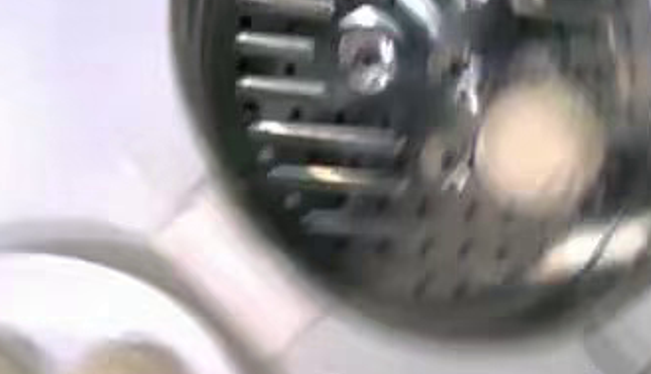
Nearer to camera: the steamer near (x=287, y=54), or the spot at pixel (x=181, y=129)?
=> the steamer near (x=287, y=54)
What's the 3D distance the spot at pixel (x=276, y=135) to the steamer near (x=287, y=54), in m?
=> 0.047 m
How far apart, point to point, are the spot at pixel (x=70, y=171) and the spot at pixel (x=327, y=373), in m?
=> 0.237 m
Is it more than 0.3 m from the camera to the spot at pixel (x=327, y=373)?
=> yep
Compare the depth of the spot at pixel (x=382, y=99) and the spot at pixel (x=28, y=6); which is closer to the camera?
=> the spot at pixel (x=382, y=99)
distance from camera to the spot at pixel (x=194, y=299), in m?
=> 0.495 m
